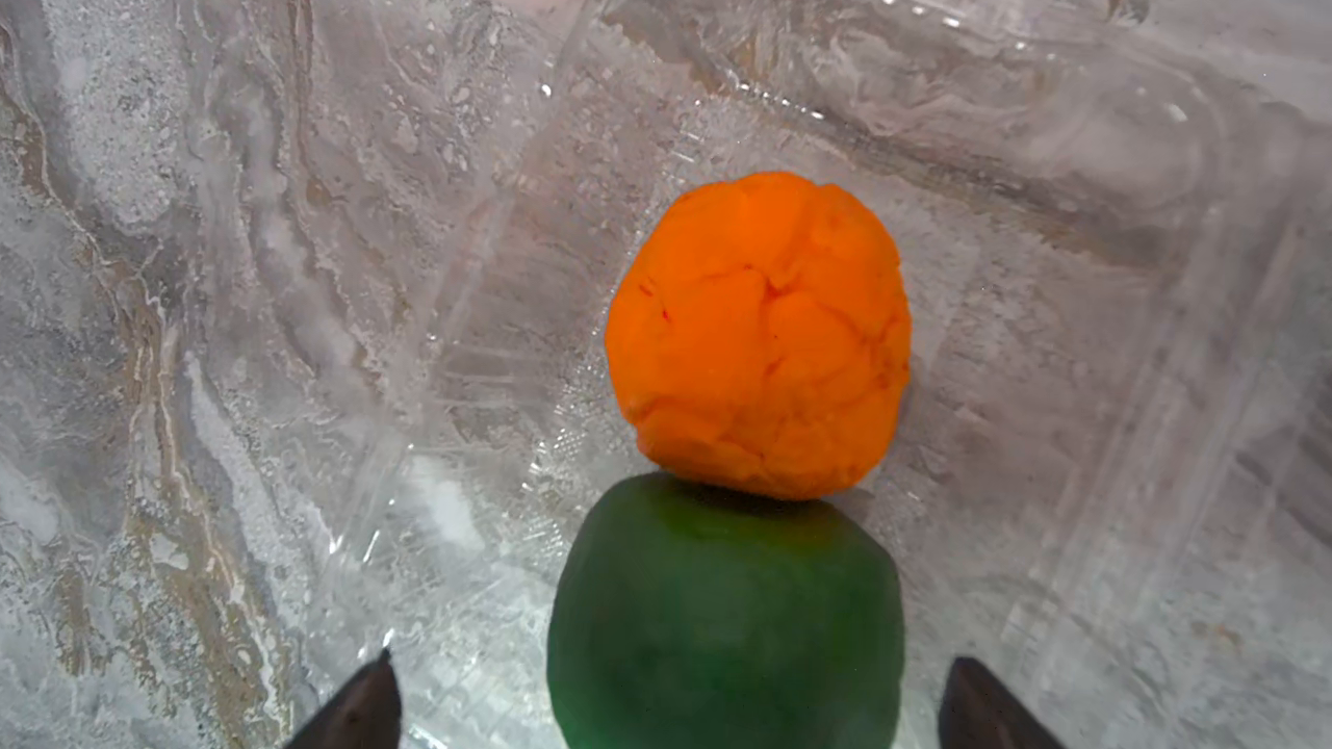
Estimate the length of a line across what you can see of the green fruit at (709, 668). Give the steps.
Actual size ≈ 6.2 cm
Opposite edges: (548, 639), (898, 703)
Size in pixels = √((898 − 548)² + (703 − 639)²) = 356 px
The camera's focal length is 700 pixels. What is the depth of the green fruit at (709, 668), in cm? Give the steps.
Depth = focal length × actual size / size in pixels = 700 × 6.2 / 356 = 12.2 cm
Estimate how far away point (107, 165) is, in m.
0.240
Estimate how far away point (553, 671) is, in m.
0.127
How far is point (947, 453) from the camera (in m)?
0.175
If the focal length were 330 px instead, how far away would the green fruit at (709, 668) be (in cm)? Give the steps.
Depth = focal length × actual size / size in pixels = 330 × 6.2 / 356 = 5.7 cm
